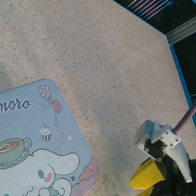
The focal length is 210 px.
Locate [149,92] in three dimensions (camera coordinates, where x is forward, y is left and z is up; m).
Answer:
(0.554, -0.136, 0.013)

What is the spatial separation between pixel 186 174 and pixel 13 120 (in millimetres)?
208

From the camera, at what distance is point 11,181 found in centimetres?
16.7

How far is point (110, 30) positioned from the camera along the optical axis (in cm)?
52.7

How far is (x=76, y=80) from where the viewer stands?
14.68 inches

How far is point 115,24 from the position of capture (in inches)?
21.90

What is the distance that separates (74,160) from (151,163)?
0.477 feet

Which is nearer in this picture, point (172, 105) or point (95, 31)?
point (95, 31)

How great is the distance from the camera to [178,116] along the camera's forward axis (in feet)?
2.075

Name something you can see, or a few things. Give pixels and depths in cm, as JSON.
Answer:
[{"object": "tin", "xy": [2, 148], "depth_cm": 17.0}]

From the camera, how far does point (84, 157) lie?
8.99 inches

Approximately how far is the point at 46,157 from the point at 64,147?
24mm

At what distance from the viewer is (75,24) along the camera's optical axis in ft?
1.411

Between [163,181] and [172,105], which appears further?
[172,105]

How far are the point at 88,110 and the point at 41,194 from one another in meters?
0.201

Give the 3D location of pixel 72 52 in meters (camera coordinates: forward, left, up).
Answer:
(0.391, 0.049, 0.085)

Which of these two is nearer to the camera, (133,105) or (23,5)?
(23,5)

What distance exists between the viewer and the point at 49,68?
0.338 m
